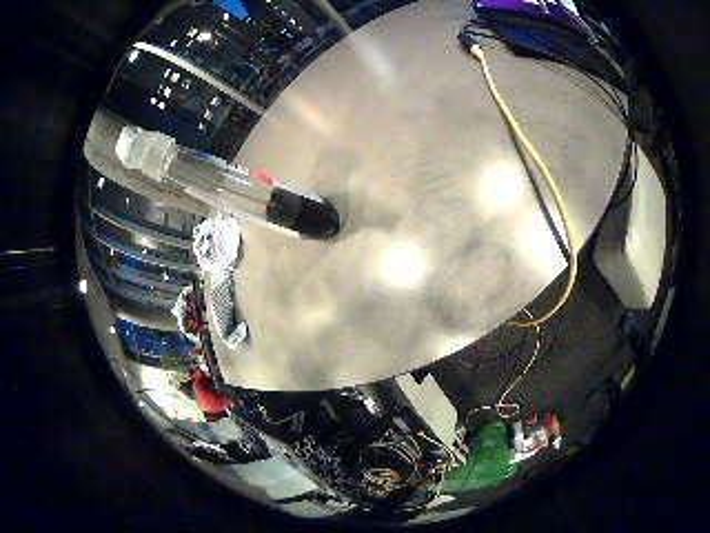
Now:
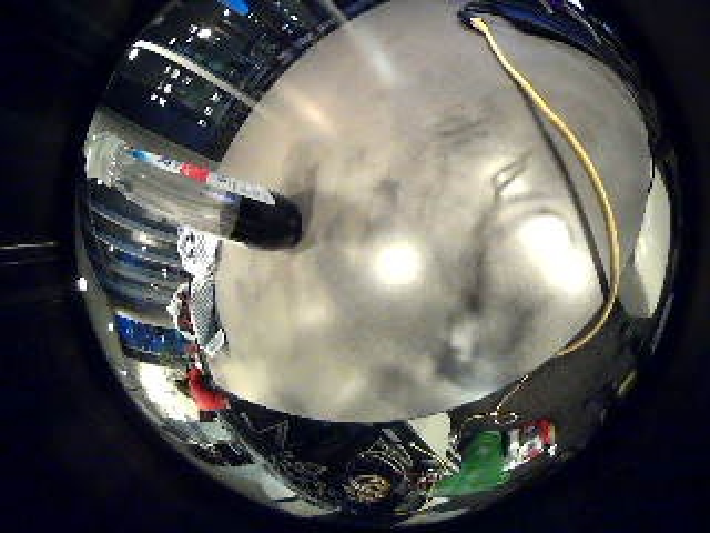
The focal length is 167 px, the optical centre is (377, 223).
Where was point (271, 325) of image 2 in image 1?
[298, 316]
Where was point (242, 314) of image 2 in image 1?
[264, 309]
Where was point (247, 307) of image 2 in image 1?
[270, 302]
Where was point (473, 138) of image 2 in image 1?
[474, 164]
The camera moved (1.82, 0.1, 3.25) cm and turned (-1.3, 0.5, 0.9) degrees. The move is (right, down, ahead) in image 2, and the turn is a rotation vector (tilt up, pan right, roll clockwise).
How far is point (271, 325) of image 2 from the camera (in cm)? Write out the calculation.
Same point in image 1: (298, 316)
Lens distortion: too large to triangulate
Estimated depth ≈ 13.9 cm
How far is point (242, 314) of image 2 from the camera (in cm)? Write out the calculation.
Same point in image 1: (264, 309)
Lens distortion: too large to triangulate
Estimated depth ≈ 17.7 cm
